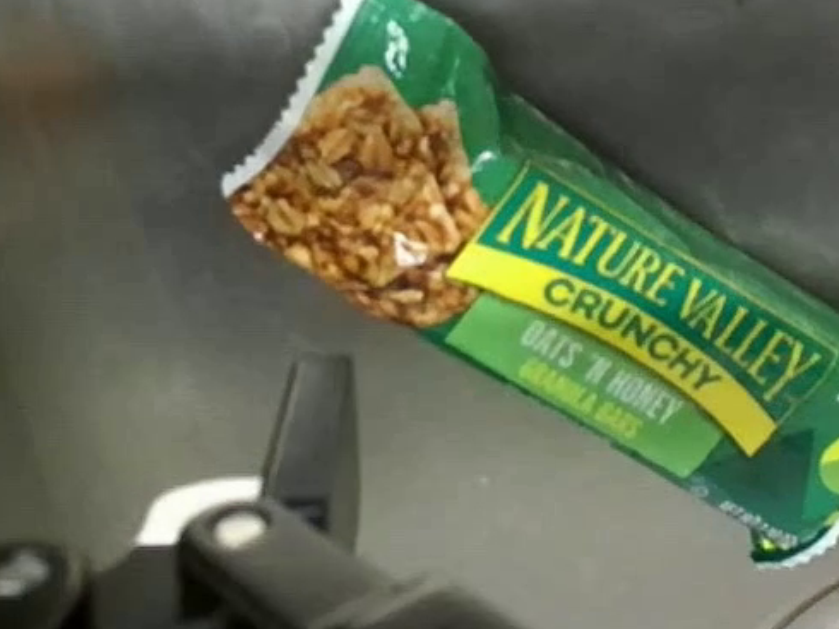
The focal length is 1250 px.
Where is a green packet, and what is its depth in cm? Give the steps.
Pixel: (418, 189)
Opposite edges: (536, 396), (662, 202)
Apparent span = √((662 - 536)² + (396 - 202)²) = 231 px
Physical span ≈ 4.0 cm
Distance from the camera = focal length · physical span / apparent span = 1250 · 4.0 / 231 = 21.6 cm
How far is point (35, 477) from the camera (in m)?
0.21
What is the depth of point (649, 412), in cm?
22.1
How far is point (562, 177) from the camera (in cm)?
20.5
